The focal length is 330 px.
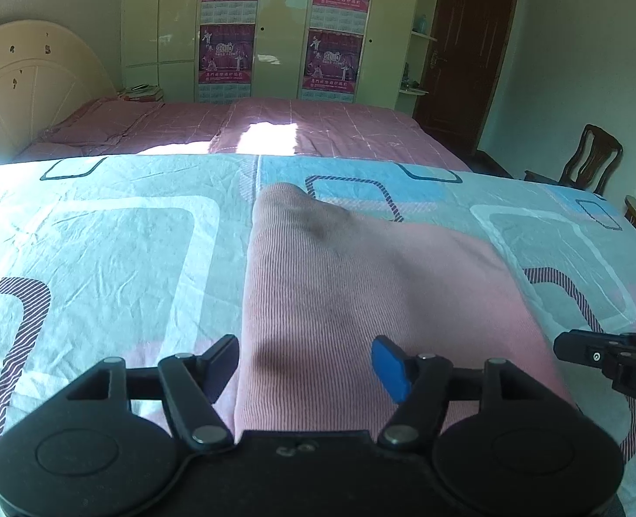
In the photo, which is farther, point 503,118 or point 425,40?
point 503,118

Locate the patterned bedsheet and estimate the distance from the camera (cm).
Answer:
(96, 252), 26.3 cm

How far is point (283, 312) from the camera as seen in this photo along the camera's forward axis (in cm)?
18.6

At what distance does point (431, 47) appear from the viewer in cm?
233.3

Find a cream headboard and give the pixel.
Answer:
(22, 86)

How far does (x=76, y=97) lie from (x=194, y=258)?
5.876 feet

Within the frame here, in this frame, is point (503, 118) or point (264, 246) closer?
point (264, 246)

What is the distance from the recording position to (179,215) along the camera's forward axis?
321mm

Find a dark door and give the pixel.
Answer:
[462, 50]

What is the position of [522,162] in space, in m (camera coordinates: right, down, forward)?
(1.896, -0.887, 2.479)

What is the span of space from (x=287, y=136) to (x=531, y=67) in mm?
2659

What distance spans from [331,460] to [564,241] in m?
0.510

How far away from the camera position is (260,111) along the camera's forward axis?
54.84 inches

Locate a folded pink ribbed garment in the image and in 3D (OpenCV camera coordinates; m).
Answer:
(358, 299), at (0.026, 0.026, 0.206)

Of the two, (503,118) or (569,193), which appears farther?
(503,118)

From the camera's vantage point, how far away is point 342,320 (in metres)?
0.189

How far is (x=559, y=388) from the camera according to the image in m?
0.170

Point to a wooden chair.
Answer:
[593, 155]

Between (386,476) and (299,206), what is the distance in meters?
0.245

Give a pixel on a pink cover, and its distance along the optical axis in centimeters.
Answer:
[249, 124], 121.3 centimeters

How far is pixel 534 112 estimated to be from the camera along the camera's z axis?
2230 millimetres

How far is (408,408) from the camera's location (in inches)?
2.76

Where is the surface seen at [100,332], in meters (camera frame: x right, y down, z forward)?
(-0.164, 0.056, 0.202)
